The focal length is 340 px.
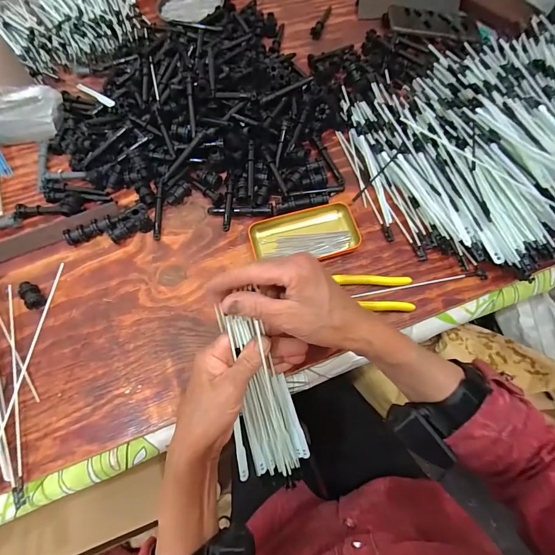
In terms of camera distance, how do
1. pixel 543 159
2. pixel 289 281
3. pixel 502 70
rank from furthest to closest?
pixel 502 70
pixel 543 159
pixel 289 281

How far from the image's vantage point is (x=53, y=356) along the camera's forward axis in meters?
0.434

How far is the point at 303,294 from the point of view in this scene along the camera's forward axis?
11.33 inches

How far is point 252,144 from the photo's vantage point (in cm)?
50.9

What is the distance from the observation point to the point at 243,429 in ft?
1.358

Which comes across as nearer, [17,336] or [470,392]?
[470,392]

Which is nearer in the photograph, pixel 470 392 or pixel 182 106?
pixel 470 392

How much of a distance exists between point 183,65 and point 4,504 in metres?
0.660

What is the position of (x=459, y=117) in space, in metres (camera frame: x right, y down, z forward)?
(0.254, -0.224, 0.478)

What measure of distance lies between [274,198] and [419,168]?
20.8 centimetres

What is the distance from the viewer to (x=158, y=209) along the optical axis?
505mm

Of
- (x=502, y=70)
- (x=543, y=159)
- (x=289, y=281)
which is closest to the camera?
(x=289, y=281)

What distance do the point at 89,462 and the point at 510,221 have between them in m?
0.592

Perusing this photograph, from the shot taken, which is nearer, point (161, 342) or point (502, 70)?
point (161, 342)

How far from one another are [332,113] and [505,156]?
10.17 inches

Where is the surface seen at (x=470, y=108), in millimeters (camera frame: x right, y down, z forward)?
(259, -227, 458)

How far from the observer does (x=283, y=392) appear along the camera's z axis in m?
0.407

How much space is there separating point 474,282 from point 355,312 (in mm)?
246

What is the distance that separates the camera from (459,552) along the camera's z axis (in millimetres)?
275

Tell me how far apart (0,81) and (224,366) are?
62.7cm

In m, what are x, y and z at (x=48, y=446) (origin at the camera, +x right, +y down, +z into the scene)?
(-0.260, 0.192, 0.388)

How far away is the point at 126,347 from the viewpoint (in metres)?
0.432

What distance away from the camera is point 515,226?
435mm
